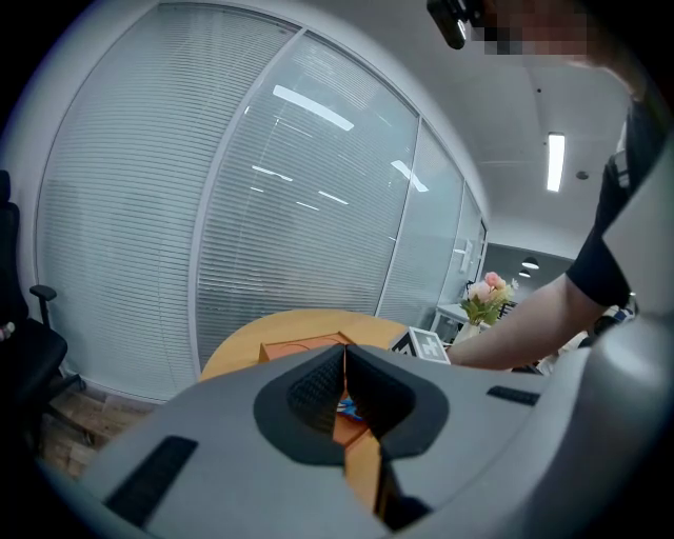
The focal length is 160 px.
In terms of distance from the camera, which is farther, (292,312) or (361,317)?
(361,317)

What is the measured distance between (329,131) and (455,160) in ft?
5.100

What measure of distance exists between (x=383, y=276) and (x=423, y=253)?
50.4 centimetres

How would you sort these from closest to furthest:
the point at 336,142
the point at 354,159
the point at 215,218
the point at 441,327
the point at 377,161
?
1. the point at 215,218
2. the point at 336,142
3. the point at 354,159
4. the point at 377,161
5. the point at 441,327

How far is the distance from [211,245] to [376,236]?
0.870 meters

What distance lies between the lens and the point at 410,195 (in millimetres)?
1035

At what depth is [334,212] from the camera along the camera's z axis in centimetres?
78.7

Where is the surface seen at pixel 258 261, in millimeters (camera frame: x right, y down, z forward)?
(-354, -29, 660)

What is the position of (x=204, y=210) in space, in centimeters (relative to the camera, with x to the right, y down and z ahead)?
(-51.3, -22.4, 48.5)

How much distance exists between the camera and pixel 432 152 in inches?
43.15

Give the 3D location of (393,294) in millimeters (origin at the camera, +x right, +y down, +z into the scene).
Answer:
(416, 199, 1164)

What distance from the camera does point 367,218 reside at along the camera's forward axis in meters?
0.896

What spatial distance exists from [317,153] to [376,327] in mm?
914

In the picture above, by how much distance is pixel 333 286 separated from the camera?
88.6 centimetres

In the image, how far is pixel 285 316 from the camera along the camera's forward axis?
647 millimetres

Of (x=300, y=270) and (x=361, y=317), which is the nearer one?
(x=300, y=270)

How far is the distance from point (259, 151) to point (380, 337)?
97.6 cm

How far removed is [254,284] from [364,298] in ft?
2.218

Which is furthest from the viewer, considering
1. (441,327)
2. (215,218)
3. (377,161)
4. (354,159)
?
(441,327)

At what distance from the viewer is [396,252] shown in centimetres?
107.7

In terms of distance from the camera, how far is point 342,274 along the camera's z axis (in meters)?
0.900

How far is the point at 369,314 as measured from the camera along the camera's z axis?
1.094 metres
